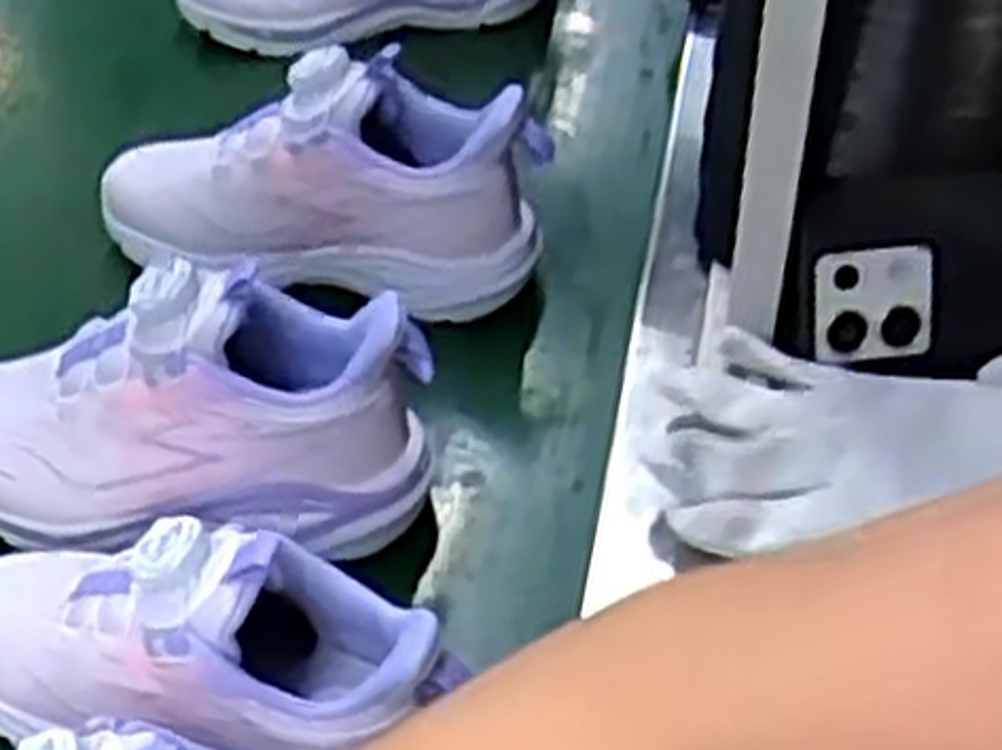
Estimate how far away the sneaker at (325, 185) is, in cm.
72.7
